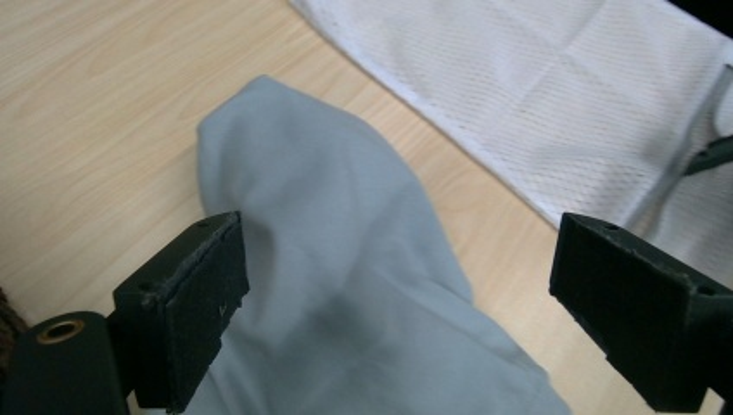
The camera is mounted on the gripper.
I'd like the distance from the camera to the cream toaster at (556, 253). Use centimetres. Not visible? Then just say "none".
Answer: none
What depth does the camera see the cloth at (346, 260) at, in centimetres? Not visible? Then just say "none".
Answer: 19.7 centimetres
